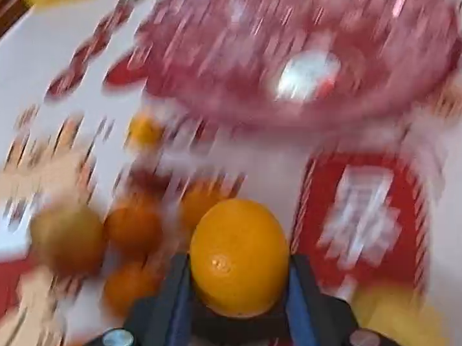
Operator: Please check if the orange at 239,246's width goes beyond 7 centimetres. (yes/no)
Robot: No.
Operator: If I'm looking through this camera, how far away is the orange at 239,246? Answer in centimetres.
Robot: 10.9
